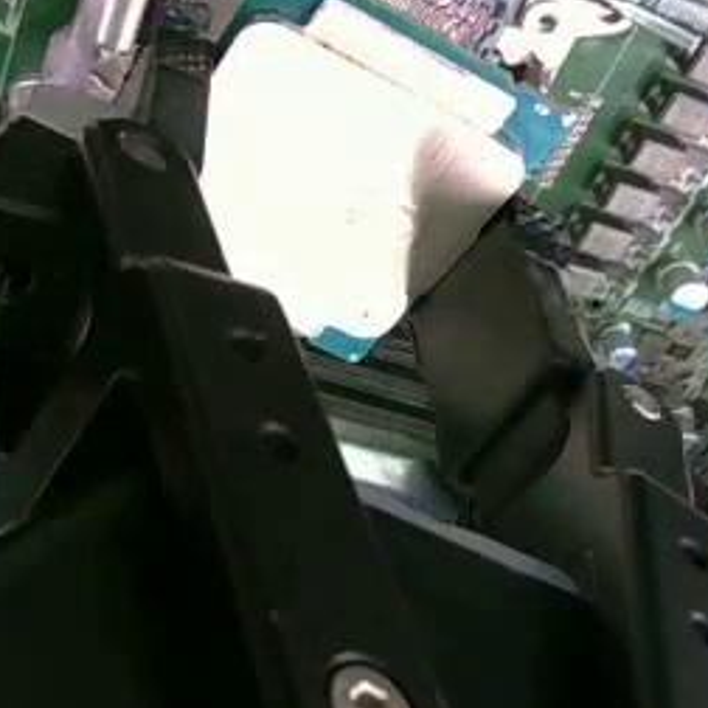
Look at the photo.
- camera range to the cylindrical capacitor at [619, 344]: 240 millimetres
